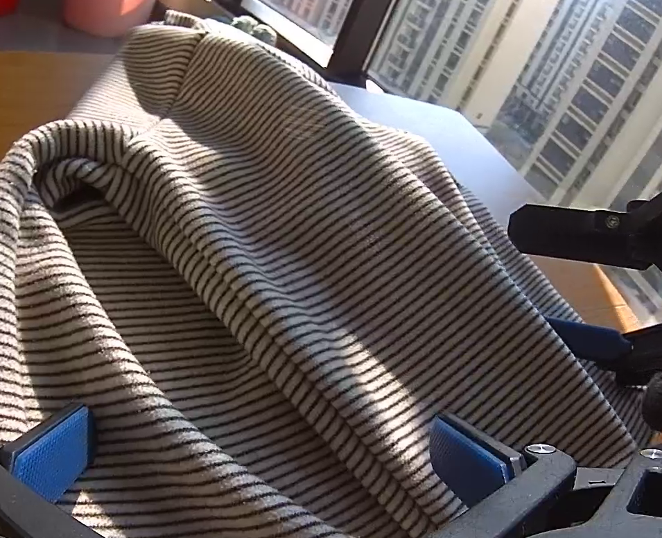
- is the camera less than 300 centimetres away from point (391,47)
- yes
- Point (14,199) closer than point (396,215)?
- yes
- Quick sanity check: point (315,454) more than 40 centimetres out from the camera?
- no
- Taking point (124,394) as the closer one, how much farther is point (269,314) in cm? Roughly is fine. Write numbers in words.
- four centimetres
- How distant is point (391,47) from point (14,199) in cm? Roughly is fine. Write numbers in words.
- one hundred twenty-eight centimetres
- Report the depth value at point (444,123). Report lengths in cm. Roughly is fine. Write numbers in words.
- forty-nine centimetres
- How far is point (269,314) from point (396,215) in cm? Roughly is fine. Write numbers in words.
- eight centimetres
